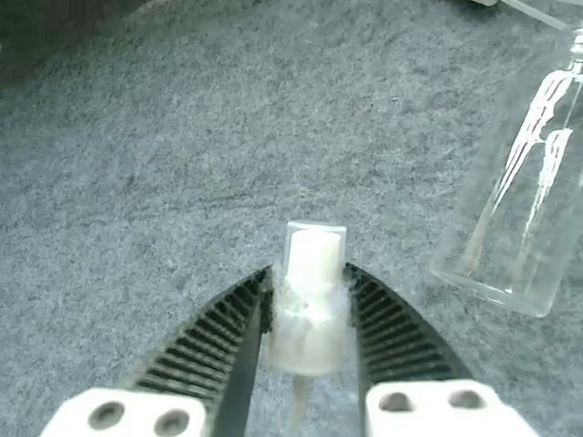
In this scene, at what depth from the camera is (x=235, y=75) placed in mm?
267

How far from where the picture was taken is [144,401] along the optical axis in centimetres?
7.7

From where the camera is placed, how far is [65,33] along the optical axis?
363 millimetres

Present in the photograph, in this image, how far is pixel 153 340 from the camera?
232 millimetres

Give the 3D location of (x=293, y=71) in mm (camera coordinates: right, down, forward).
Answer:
(2, -88, 249)

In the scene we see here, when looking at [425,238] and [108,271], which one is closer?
[425,238]

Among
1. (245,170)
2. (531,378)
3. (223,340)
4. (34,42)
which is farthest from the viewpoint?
(34,42)

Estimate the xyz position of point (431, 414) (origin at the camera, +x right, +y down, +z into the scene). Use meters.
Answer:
(0.025, 0.035, 0.073)

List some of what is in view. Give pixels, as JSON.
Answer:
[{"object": "clear bottle", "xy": [524, 209]}]

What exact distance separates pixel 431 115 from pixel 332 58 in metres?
0.071

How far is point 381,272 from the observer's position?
19.3 cm

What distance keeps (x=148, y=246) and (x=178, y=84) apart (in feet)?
0.377

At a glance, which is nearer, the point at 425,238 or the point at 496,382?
the point at 496,382

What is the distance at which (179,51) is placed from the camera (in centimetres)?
29.5

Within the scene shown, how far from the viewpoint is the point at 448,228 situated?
0.187m

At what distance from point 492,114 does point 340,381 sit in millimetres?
143

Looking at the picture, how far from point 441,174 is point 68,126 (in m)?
0.279

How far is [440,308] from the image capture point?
17.9 cm
